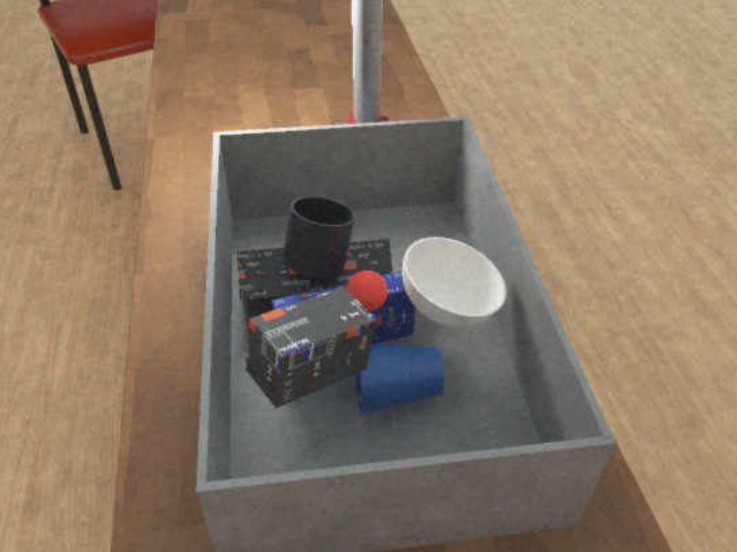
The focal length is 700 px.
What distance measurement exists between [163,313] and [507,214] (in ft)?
1.684

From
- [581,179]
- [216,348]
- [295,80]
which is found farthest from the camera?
[581,179]

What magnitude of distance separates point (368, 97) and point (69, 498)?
1.039m

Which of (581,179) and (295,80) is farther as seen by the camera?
(581,179)

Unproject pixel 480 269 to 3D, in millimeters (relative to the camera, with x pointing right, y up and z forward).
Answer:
(151, 8, 938)

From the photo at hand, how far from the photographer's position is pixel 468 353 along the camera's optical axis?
971mm

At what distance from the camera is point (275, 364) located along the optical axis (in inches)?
29.05

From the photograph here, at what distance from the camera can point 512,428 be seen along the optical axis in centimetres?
88.4

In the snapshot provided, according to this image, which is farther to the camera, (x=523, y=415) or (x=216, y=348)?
(x=523, y=415)

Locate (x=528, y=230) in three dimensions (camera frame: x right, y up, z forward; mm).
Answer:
(484, 136, 2097)

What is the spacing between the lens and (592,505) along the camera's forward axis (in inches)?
32.08

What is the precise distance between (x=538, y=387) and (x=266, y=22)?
1254 mm

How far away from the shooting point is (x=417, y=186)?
1.176 m

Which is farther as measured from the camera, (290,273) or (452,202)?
(452,202)

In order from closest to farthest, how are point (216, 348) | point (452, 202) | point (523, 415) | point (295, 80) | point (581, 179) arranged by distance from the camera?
1. point (216, 348)
2. point (523, 415)
3. point (452, 202)
4. point (295, 80)
5. point (581, 179)

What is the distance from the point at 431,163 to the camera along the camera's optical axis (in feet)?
3.763

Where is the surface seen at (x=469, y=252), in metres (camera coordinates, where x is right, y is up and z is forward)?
(0.137, 0.032, 0.939)

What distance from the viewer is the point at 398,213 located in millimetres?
1189

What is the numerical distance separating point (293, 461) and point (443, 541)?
20.1 cm

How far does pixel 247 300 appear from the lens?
38.85 inches

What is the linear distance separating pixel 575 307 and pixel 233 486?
141.1 cm

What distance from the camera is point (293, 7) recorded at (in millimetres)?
1796

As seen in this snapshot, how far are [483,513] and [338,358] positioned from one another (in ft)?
0.742
